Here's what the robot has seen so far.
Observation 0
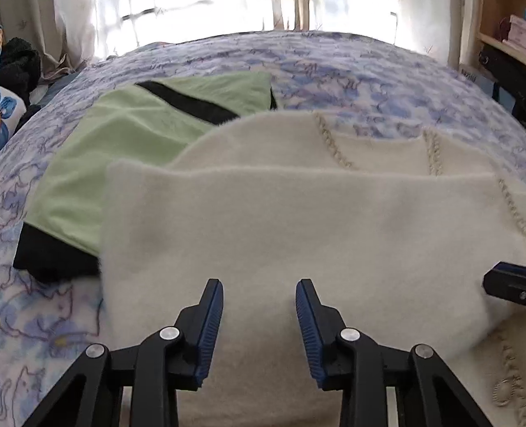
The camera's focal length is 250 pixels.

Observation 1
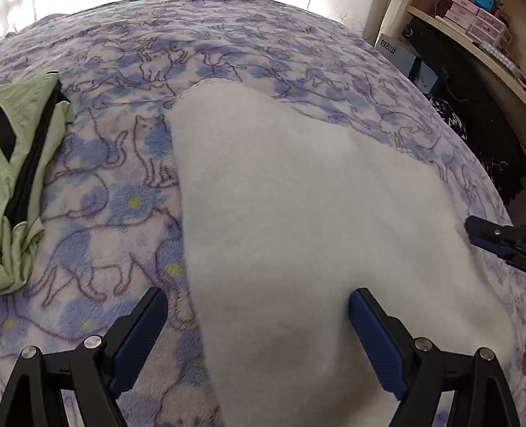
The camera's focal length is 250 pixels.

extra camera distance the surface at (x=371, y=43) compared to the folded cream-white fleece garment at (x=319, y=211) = 29.3in
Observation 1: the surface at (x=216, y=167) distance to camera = 5.8in
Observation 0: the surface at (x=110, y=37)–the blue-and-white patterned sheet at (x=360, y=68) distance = 42.3in
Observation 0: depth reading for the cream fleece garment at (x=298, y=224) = 6.7in
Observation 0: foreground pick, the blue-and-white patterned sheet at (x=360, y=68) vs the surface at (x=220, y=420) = The surface at (x=220, y=420)
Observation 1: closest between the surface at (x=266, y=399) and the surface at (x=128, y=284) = The surface at (x=266, y=399)
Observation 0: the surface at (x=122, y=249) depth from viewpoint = 6.0in
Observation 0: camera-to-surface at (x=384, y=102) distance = 15.0in
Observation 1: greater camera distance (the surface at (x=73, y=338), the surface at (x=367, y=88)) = The surface at (x=367, y=88)
